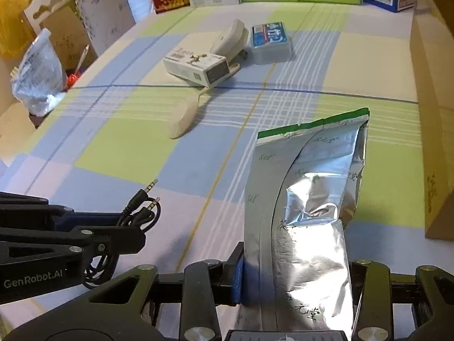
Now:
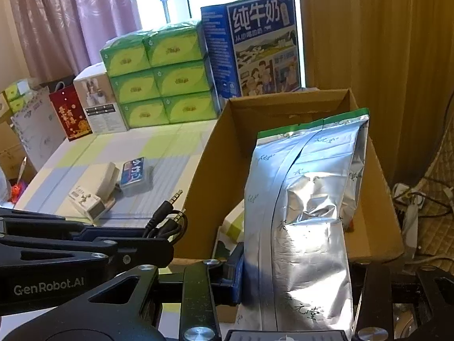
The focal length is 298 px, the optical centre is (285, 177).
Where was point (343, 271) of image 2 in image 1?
on the gripper
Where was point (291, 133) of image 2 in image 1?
moved
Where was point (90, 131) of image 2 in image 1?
[186, 2]
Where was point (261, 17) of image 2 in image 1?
out of view
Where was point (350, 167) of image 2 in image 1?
moved
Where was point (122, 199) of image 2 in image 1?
[249, 67]
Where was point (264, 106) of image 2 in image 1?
out of view
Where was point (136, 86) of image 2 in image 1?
out of view
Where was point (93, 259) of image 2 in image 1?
on the gripper
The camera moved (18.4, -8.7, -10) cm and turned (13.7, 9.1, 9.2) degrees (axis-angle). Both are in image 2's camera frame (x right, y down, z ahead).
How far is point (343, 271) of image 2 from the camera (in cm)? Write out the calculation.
Match in image 1: it moves with the camera, so can't triangulate
Estimated depth ≈ 9.1 cm
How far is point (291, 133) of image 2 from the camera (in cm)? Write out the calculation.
Match in image 1: it moved, so can't triangulate
Estimated depth ≈ 15.9 cm
